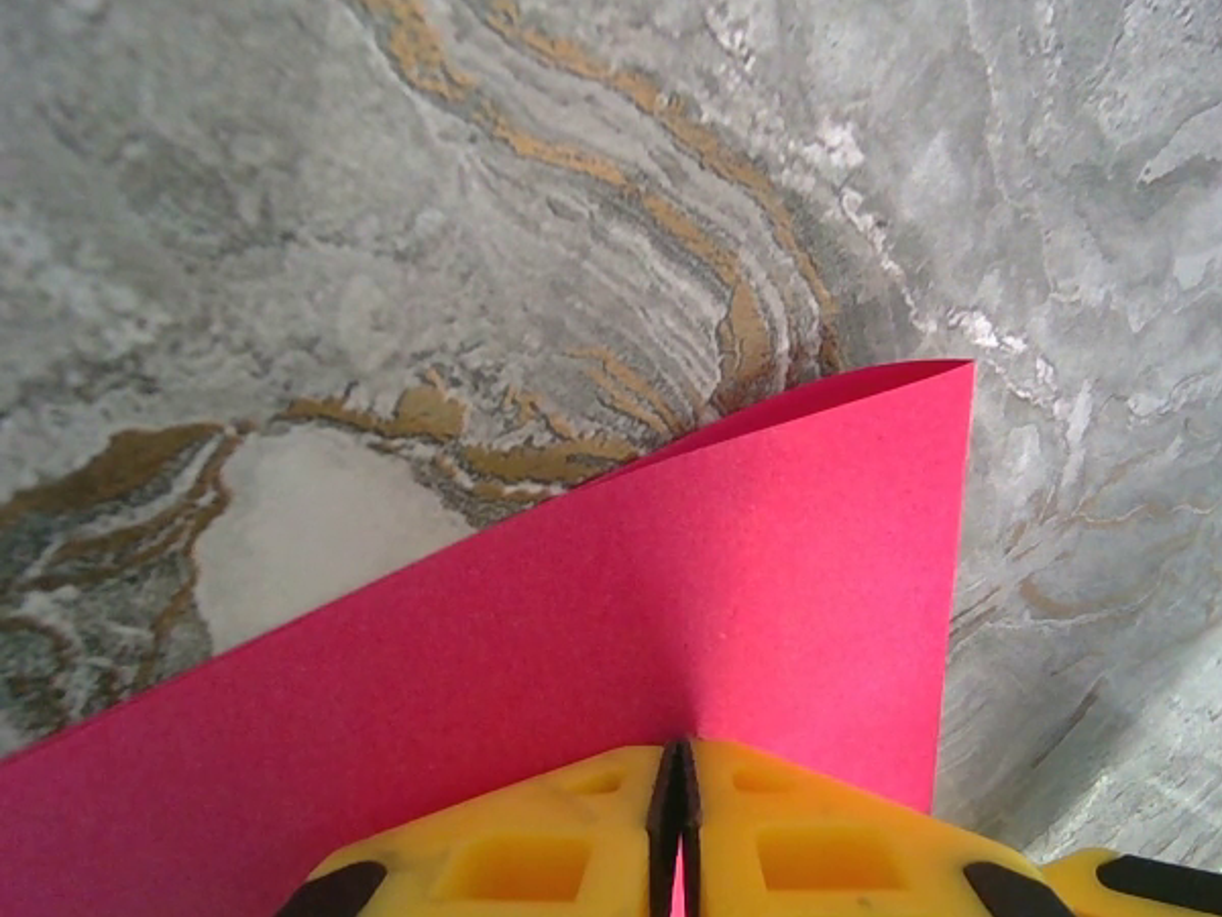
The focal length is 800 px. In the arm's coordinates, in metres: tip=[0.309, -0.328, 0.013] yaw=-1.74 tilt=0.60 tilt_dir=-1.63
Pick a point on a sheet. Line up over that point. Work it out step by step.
Sheet: at (612, 644)
Where the gripper would land: (669, 779)
Error right in the picture ≈ -0.008 m
Error up in the picture ≈ 0.022 m
Picture right, in the arm's axes = (cos(yaw), sin(yaw)) = (cos(-1.74), sin(-1.74)) = (-0.168, -0.986)
Picture up, in the arm's axes = (-sin(yaw), cos(yaw)) = (0.986, -0.168)
Move = error right * picture right + error up * picture up = -0.008 * (-0.168, -0.986) + 0.022 * (0.986, -0.168) = (0.023, 0.004) m
Goal = tip + move = (0.309, -0.328) + (0.023, 0.004) = (0.332, -0.324) m
Distance to move = sqrt(0.023^2 + 0.004^2) = 0.023 m
Lined up before moving (within 0.02 m)? 0.023 >= 0.02, so no
